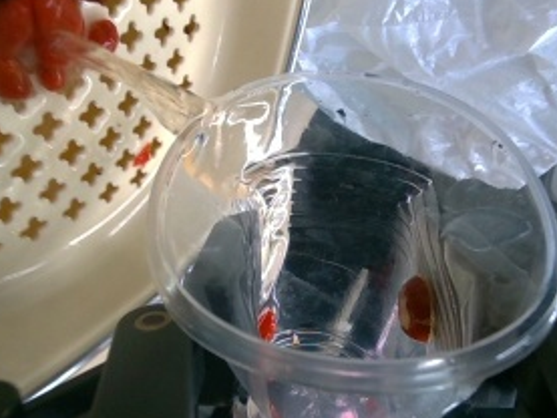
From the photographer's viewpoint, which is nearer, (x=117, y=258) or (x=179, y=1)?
(x=179, y=1)

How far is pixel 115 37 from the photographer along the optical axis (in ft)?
0.351

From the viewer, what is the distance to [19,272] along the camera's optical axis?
0.119m

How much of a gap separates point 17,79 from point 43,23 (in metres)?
0.012

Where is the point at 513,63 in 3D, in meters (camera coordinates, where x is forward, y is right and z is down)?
(0.197, 0.109, -0.068)

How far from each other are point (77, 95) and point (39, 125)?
0.038 ft

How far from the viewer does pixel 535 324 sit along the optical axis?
0.218 feet

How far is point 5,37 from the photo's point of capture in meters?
0.085

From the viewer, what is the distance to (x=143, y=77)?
12.4cm

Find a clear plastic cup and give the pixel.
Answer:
(356,268)

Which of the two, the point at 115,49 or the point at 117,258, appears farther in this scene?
the point at 117,258

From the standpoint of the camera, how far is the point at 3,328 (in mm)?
116

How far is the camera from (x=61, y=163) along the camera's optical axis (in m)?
0.114

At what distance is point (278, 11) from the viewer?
0.135m

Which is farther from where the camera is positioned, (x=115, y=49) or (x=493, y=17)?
(x=493, y=17)

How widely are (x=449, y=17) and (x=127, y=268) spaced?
0.580 ft

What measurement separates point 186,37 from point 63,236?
6.8 centimetres

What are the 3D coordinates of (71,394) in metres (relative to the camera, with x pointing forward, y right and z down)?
(0.066, -0.031, 0.028)
